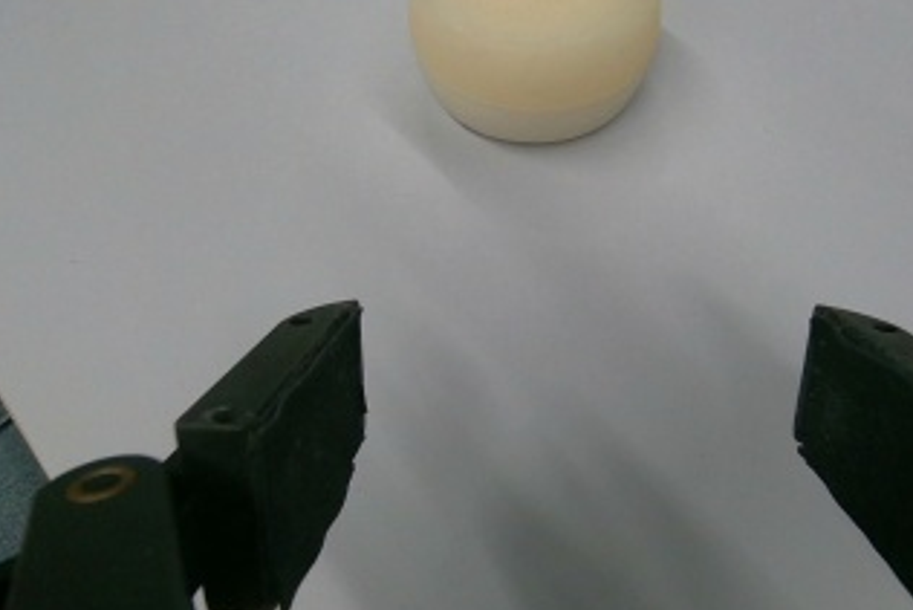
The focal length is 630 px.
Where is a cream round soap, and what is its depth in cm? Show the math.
Location: (535, 15)
Opposite edges: (414, 43), (657, 43)
Apparent size = 657 - 414 = 243 px
Actual size ~ 6.2 cm
Depth = focal length * actual size / apparent size = 630 * 6.2 / 243 = 16.1 cm
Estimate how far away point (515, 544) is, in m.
0.13
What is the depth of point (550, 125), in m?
0.16
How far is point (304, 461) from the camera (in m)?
0.07
